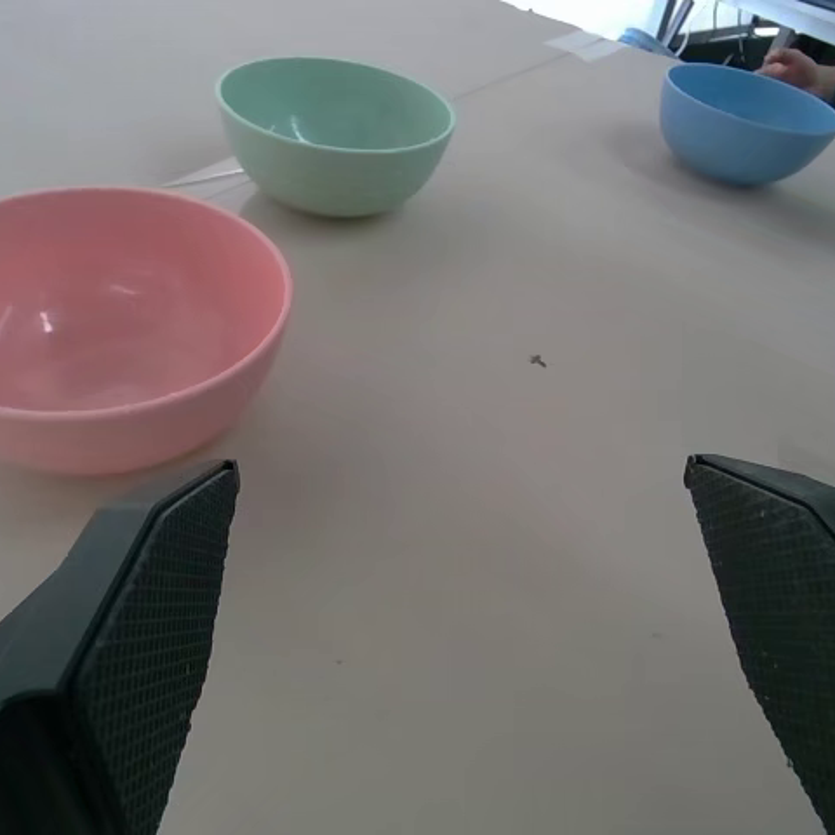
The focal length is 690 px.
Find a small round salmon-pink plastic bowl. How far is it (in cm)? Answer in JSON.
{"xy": [91, 331], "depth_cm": 27.9}
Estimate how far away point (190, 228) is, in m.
0.274
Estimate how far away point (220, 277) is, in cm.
27.6
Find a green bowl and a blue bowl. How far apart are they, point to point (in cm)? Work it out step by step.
Green bowl: pixel (380, 122), depth ≈ 41.8 cm
Blue bowl: pixel (736, 126), depth ≈ 45.8 cm
Difference across the image ≈ 24.1 cm
Depth difference = 45.8 - 41.8 = 4.0 cm
Total distance = √(difference across the image² + depth difference²) = √(24.1² + 4.0²) = 24.4 cm
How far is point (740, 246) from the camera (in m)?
0.456
